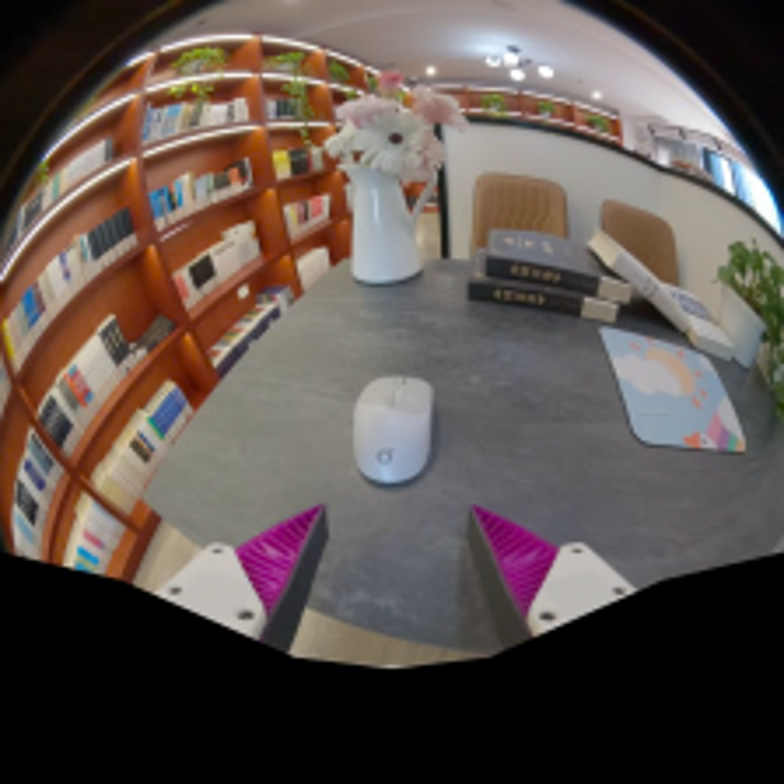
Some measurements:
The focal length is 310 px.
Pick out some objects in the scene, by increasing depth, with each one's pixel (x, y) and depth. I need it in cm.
white computer mouse: [393, 418]; 23.3 cm
black book: [523, 257]; 38.2 cm
black book: [481, 288]; 40.7 cm
white pitcher vase: [383, 222]; 43.3 cm
brown chair: [498, 201]; 103.2 cm

